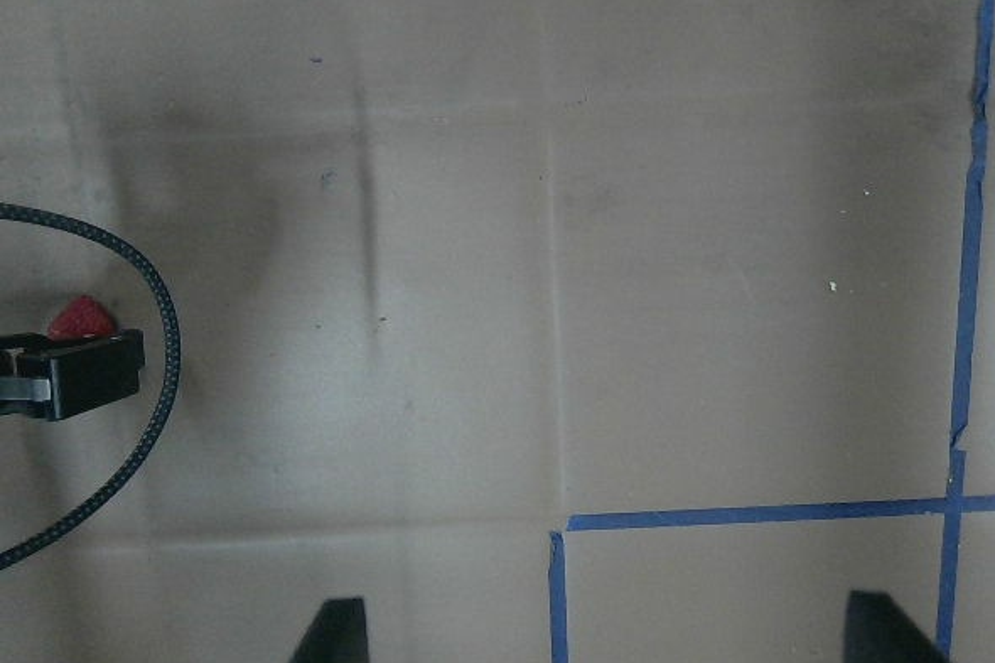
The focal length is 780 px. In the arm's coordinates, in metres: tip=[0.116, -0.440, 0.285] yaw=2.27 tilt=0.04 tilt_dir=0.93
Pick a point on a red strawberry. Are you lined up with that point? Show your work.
Red strawberry: pixel (85, 318)
Going straight down, the gripper lands at: (564, 369)
Error right in the image ~ -0.256 m
Error up in the image ~ 0.035 m
Image right, in the arm's axes = (cos(yaw), sin(yaw)) = (cos(2.27), sin(2.27)) = (-0.644, 0.765)
Image up, in the arm's axes = (-sin(yaw), cos(yaw)) = (-0.765, -0.644)
Move = error right * image right + error up * image up = -0.256 * (-0.644, 0.765) + 0.035 * (-0.765, -0.644) = (0.138, -0.218) m
New position = tip + move = (0.116, -0.440) + (0.138, -0.218) = (0.254, -0.658) m
Length of the move = sqrt(0.138**2 + (-0.218)**2) = 0.258 m
Lined up (within 0.02 m)? 0.258 >= 0.02, so no
